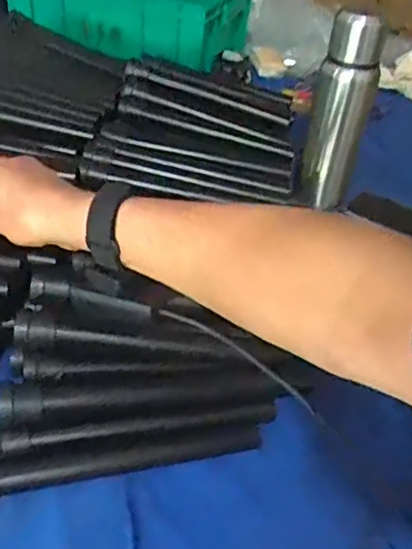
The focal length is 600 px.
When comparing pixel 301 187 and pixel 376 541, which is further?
pixel 301 187

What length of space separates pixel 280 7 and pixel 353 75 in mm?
696

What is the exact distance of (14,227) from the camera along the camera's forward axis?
0.48 metres

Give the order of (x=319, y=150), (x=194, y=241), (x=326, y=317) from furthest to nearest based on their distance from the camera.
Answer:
(x=319, y=150) > (x=194, y=241) > (x=326, y=317)

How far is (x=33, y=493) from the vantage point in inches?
17.51

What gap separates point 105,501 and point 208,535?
86 mm

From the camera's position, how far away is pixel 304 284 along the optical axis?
1.117 feet

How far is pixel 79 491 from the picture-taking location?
17.86 inches

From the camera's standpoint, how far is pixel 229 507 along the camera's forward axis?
476 mm

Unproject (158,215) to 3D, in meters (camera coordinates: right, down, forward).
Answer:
(-0.032, -0.039, 0.403)

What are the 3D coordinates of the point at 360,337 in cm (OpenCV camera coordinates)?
(8.3, 3.4, 32.5)

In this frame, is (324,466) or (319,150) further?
(319,150)

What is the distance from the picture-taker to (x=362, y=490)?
0.49 m

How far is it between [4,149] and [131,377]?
0.34 meters

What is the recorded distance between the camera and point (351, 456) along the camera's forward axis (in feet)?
1.63

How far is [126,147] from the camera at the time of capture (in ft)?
2.47

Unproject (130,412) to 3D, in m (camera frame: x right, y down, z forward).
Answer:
(-0.064, 0.117, 0.499)

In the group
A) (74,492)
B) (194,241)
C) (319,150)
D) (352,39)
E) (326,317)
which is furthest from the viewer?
(319,150)

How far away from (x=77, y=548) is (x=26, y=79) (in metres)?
0.68

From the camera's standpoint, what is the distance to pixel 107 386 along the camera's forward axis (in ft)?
1.67

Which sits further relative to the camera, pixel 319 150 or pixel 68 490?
pixel 319 150

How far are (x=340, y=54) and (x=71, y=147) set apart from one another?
342mm

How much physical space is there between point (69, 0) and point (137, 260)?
898 millimetres
